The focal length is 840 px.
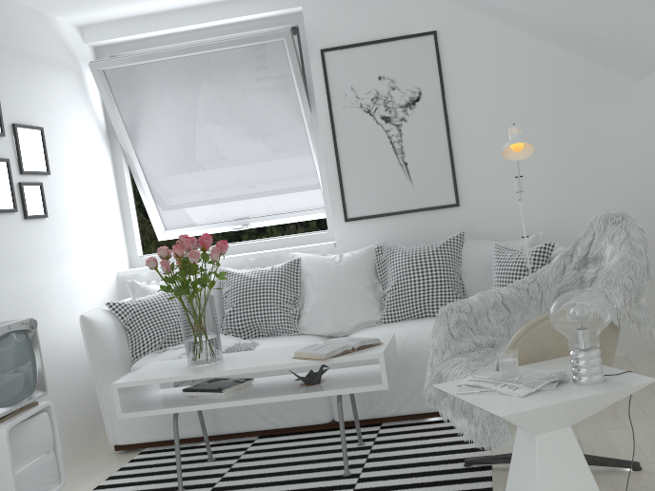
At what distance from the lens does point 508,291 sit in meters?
3.52

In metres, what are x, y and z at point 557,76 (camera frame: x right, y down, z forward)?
(1.38, -1.01, 5.00)

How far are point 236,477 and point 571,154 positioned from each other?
2.74 metres

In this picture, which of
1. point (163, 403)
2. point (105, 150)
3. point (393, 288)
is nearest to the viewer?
point (163, 403)

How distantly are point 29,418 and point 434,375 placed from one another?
172cm

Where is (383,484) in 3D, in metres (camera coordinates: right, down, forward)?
(0.23, 0.97, 3.39)

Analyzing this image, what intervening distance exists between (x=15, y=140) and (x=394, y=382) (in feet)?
7.68

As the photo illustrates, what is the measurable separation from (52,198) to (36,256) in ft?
1.35

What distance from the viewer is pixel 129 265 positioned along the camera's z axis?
5.71m

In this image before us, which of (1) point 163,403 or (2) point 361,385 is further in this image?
(1) point 163,403

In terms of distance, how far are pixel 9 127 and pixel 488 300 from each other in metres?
2.68

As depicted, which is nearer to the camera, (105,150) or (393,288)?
(393,288)

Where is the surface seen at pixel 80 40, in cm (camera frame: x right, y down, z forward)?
(-155, -129, 548)

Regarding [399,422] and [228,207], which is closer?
[399,422]

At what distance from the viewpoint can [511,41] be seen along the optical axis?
503 centimetres

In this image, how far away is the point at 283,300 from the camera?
4.85m

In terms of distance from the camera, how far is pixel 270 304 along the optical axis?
4848mm

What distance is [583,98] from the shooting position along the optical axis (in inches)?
196

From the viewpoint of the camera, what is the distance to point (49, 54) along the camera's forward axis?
199 inches

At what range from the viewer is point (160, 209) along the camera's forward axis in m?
5.98

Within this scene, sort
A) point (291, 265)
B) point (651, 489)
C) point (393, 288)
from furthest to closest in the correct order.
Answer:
point (291, 265) > point (393, 288) > point (651, 489)

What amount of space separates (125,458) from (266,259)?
1.55m

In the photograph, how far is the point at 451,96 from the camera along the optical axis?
5123 mm
